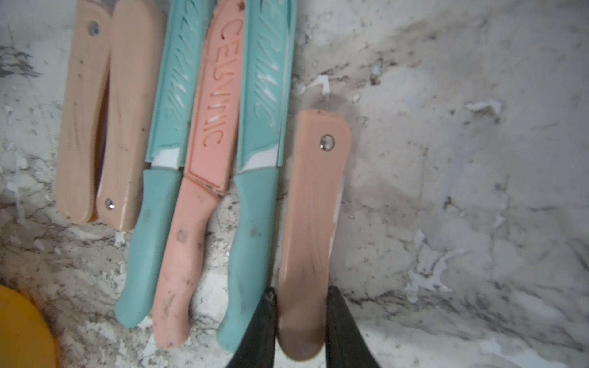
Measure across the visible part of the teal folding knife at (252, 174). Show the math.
Physical size ≈ 1.7 cm
Edges: (237, 173), (278, 177)
Size in pixels = √((278 - 237)² + (177 - 173)²) = 41 px
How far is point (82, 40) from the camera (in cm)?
9.1
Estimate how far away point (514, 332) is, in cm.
8.6
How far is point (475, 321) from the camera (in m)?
0.088
